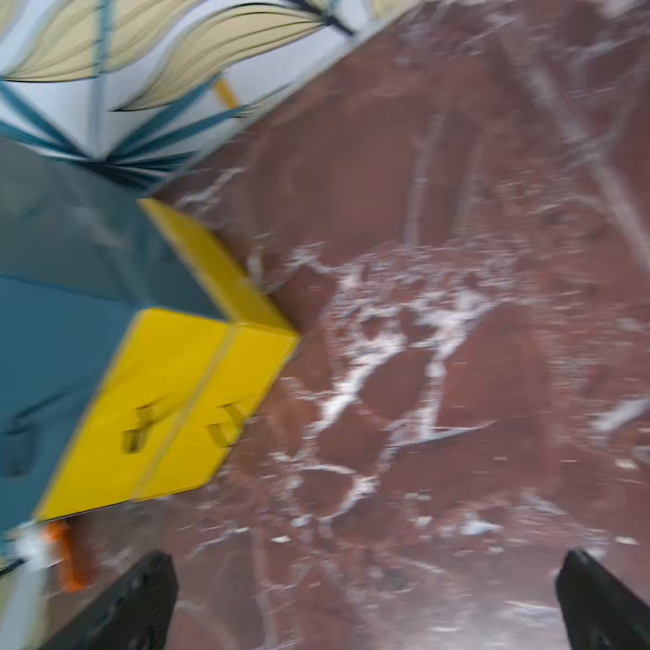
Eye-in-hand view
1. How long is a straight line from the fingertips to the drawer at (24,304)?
200 millimetres
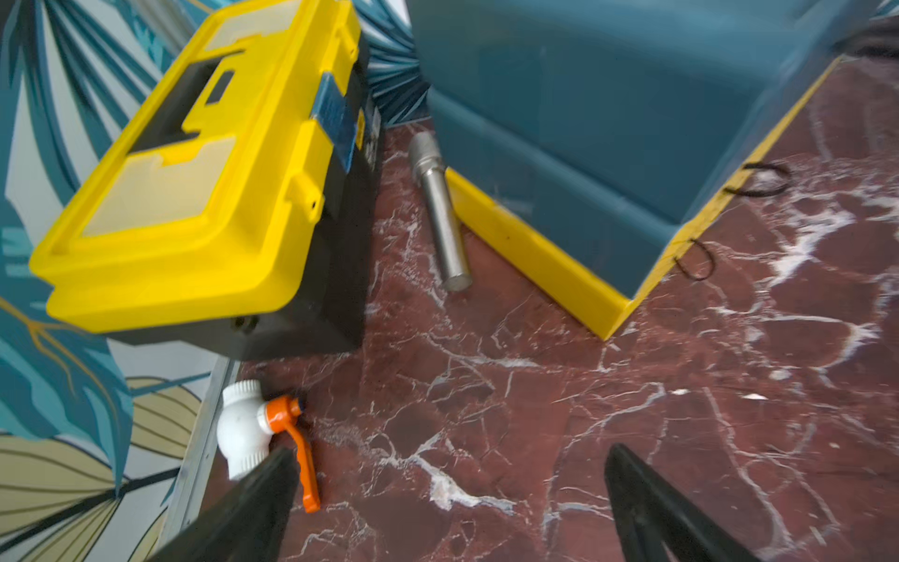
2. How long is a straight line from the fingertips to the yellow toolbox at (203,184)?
217 millimetres
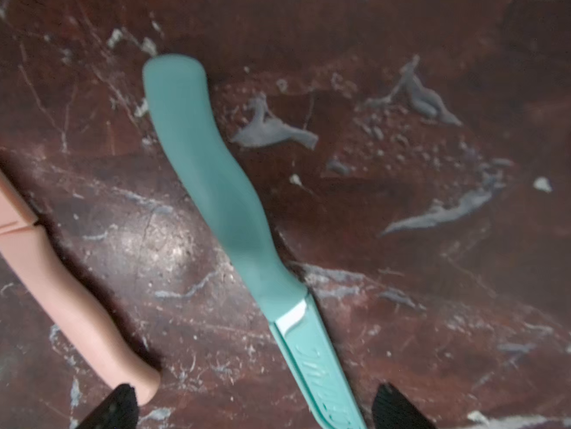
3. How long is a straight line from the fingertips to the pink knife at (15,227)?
101 millimetres
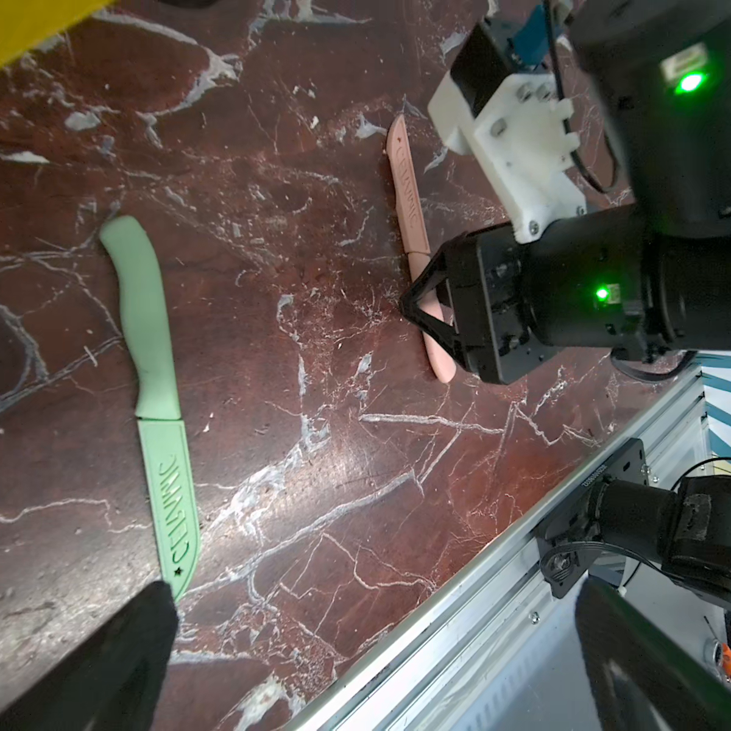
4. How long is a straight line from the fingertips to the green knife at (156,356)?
147 millimetres
